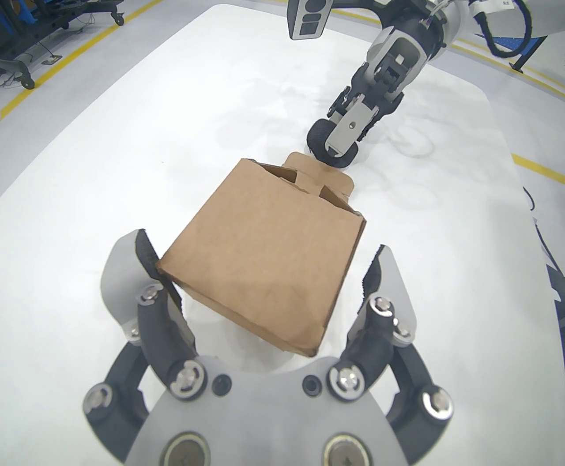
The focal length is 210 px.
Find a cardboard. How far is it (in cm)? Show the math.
Location: (265, 254)
Edges: (207, 200), (343, 279)
Size in the image = sqrt((343 - 207)^2 + (279 - 200)^2) = 157 px
Physical size: about 8.1 cm
Distance from the camera = focal length * physical size / size in the image = 210 * 8.1 / 157 = 10.8 cm
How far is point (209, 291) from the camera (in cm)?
9.5
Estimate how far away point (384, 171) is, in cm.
25.7
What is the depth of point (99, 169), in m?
0.209
